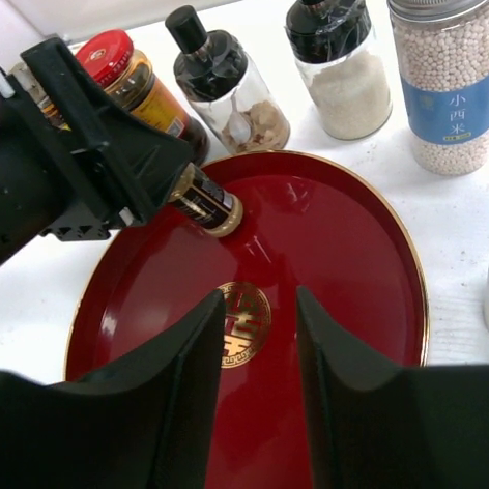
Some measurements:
Input: Lateral shift needed to align the end effector with the small bottle at <204, 203> in inches?
Output: left by 1.9
Input: Tell me the distance between the camera and the small bottle at <204, 203>. In inches, please.
Output: 12.7
